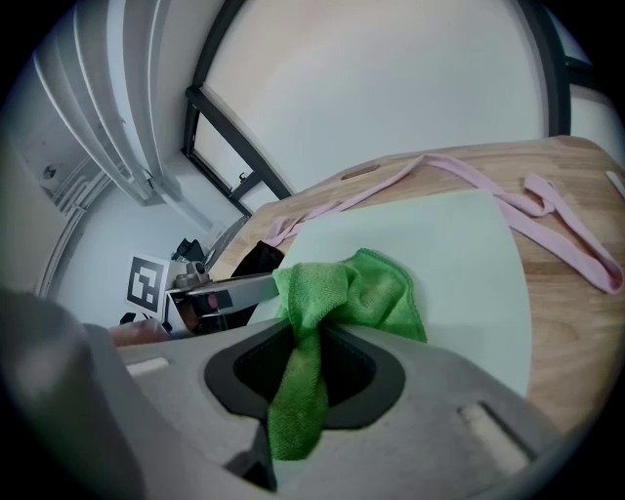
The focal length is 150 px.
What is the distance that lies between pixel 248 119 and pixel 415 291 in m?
1.196

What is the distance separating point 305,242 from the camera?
204mm

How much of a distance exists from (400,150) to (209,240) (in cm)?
217.8

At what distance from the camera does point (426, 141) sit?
1.523 ft

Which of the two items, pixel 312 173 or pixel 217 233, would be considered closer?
pixel 312 173

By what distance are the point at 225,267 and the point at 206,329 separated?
1.533ft

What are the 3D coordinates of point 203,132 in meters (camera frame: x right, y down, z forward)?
(-0.949, -1.022, 0.944)

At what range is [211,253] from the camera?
3.892 ft

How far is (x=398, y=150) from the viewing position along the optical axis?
1.869 feet

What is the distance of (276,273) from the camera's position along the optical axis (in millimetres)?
112

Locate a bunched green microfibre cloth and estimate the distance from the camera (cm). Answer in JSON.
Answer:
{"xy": [355, 288], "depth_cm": 10.1}

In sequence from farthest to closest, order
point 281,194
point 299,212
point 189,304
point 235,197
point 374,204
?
1. point 235,197
2. point 281,194
3. point 299,212
4. point 374,204
5. point 189,304

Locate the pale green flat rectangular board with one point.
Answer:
(460,255)

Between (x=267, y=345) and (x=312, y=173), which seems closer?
(x=267, y=345)

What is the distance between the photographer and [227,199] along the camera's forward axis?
5.507 ft

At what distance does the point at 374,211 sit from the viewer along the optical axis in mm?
156

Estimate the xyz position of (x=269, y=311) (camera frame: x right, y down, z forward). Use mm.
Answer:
(-47, 73, 159)

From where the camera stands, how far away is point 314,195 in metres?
0.451

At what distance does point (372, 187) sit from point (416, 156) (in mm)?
144
